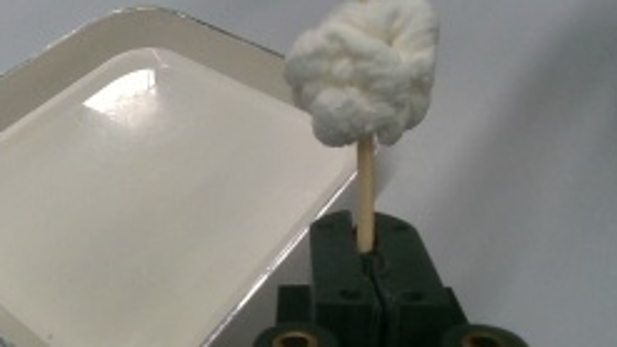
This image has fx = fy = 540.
**One statement says the shallow white tray located at (101, 198) is right of the image centre; another says it is left. Which should be accepted, the first or the second?**
the second

**After setting the jaws for the shallow white tray located at (101, 198) and then reaching for the fluffy white marshmallow located at (358, 71), is the jaw gap too wide or too narrow?**
too wide

